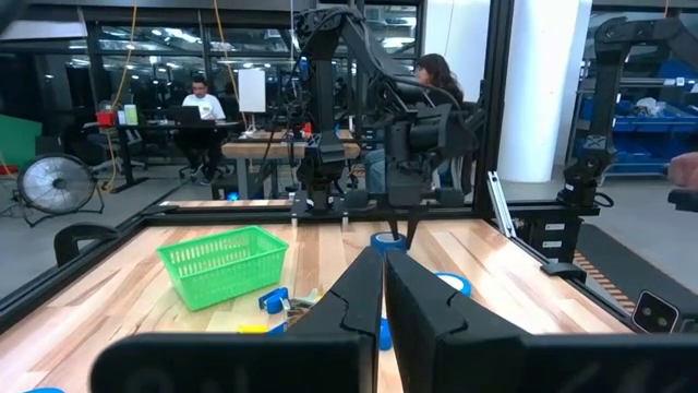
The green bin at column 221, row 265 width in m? roughly 0.152 m
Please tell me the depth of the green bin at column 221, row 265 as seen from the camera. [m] roughly 0.439 m
